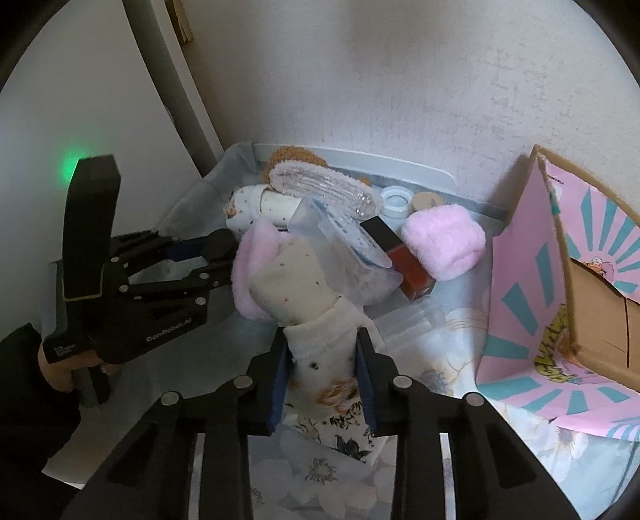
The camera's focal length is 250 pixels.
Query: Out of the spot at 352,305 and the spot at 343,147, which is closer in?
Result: The spot at 352,305
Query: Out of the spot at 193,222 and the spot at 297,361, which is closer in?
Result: The spot at 297,361
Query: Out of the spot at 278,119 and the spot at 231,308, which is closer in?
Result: The spot at 231,308
